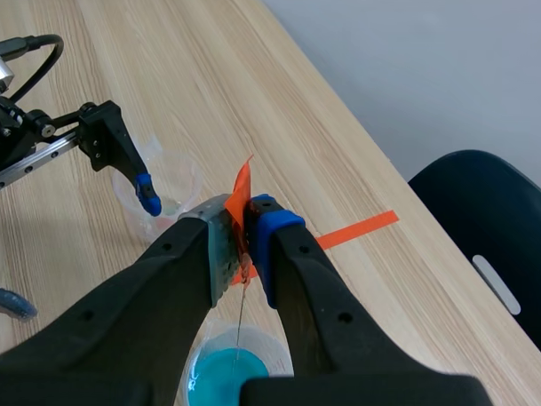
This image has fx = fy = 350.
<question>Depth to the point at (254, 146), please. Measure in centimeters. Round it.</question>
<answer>56</answer>
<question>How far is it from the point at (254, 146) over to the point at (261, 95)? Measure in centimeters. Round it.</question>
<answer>12</answer>
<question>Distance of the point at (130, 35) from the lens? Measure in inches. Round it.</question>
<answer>25</answer>
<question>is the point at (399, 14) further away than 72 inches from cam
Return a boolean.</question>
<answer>false</answer>
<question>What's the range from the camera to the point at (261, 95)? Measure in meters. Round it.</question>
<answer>0.63</answer>
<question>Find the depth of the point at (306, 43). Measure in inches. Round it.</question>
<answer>36</answer>
